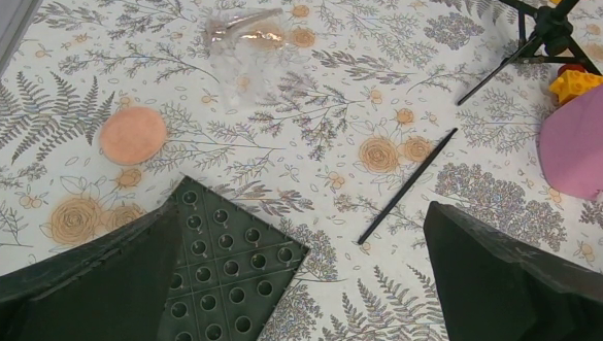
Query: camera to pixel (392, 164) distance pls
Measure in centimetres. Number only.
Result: 43.1
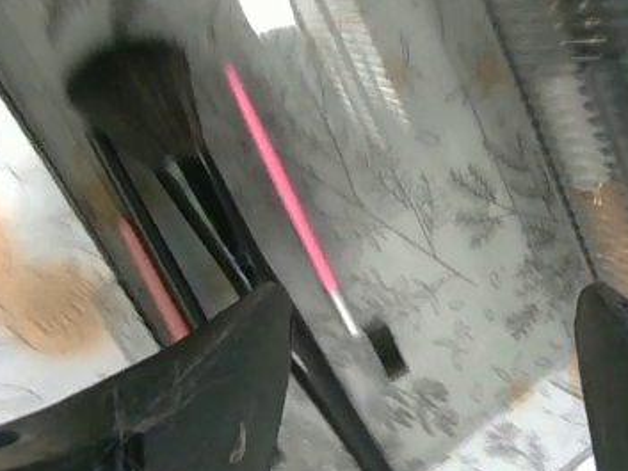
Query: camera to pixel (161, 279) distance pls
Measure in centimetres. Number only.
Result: 26.2
